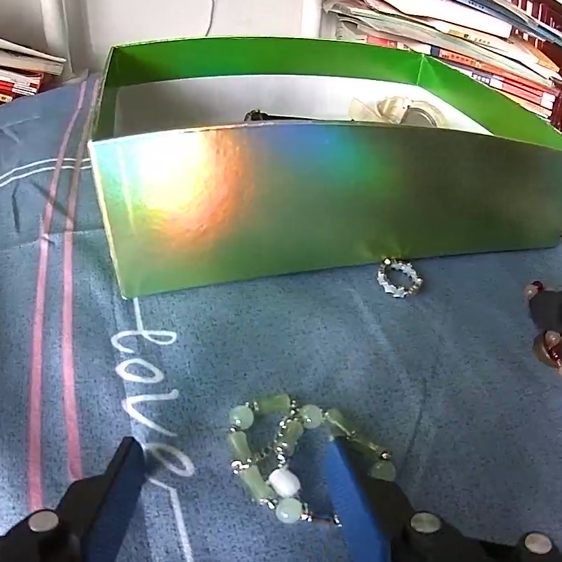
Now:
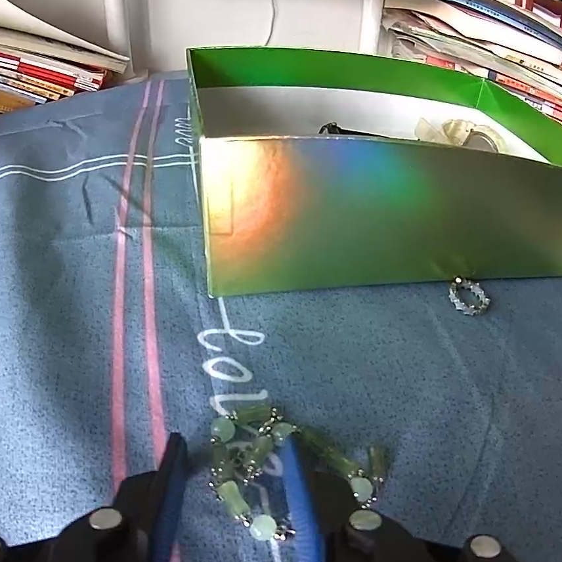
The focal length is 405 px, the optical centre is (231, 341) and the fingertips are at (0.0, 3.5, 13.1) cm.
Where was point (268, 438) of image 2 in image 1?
[177, 439]
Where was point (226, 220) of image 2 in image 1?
[126, 222]
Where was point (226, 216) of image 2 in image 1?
[126, 218]
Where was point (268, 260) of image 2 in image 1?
[178, 257]
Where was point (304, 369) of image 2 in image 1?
[216, 367]
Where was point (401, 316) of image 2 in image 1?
[323, 304]
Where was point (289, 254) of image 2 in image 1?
[202, 248]
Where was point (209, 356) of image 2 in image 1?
[121, 359]
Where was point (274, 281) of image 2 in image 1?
[188, 278]
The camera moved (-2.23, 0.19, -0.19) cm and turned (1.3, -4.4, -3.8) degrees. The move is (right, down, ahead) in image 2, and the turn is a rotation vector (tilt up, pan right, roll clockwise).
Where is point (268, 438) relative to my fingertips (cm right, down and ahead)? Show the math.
In image 1: (177, 439)
Lens distortion: small
Without the rotation = (177, 439) rotated by (-1.3, 4.4, 3.8) degrees = (202, 445)
Shift in x = 202 - 268 = -66 px
Pixels from centre = 202 - 231 = -29 px
Depth = (focal length * move right - pixels from centre * move ahead) / shift = (405 * (-2.23) - (-29) * (-0.19)) / (-66) = (-903.15 - 5.51) / (-66) = -908.66 / (-66) = 13.8 cm
Right of the camera = (x - centre x) * depth / focal length = (268 - 231) * 13.8 / 405 = 1.3 cm
Down from the camera = (y - centre y) * depth / focal length = (438 - 341) * 13.8 / 405 = 3.3 cm
Offset = (right, down, depth) - fingertips = (1.3, 3.3, 13.8) - (0.0, 3.5, 13.1) = (1.3, -0.2, 0.7) cm
Between the fingers? maybe
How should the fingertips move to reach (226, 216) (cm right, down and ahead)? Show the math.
In image 1: (126, 218)
Lens distortion: too large to triangulate
Estimated depth ≈ 14.1 cm
Right of the camera ≈ -0.2 cm
Down from the camera ≈ -4.5 cm
Offset = (right, down, depth) - fingertips = (-0.2, -4.5, 14.1) - (0.0, 3.5, 13.1) = (-0.2, -8.0, 1.0) cm
Between the fingers? no
